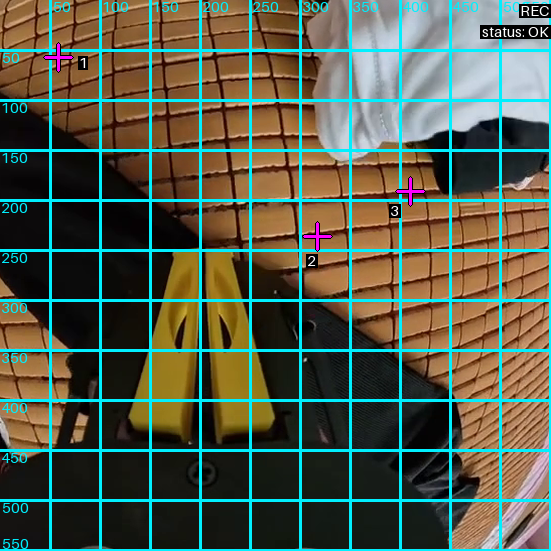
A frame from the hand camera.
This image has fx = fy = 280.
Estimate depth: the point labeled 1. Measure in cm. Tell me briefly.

It's 13.2 centimetres away.

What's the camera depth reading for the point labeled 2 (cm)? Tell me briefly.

Maybe 19.7 centimetres.

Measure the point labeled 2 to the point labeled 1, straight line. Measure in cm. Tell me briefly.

Roughly 24.4 centimetres.

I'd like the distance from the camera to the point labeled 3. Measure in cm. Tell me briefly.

21.0 centimetres or so.

